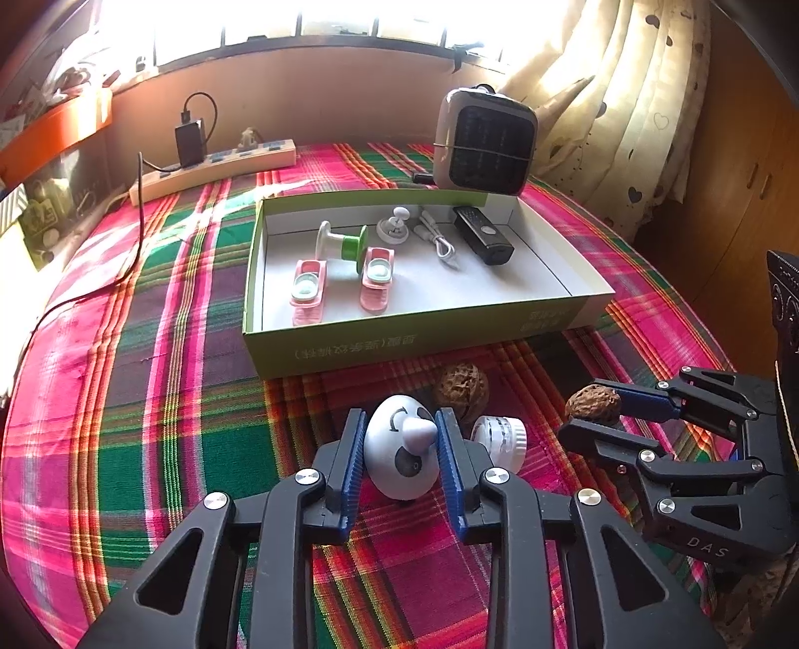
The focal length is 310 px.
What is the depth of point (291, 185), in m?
0.308
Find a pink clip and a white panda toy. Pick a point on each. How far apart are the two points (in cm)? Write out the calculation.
Pink clip: pixel (312, 271), depth ≈ 18.2 cm
White panda toy: pixel (400, 458), depth ≈ 10.2 cm
Gap across the image ≈ 10.0 cm
Depth gap = 18.2 - 10.2 = 8.0 cm
Straight-line distance = √(gap across the image² + depth gap²) = √(10.0² + 8.0²) = 12.8 cm
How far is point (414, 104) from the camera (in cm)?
47.1
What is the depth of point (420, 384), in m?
0.160
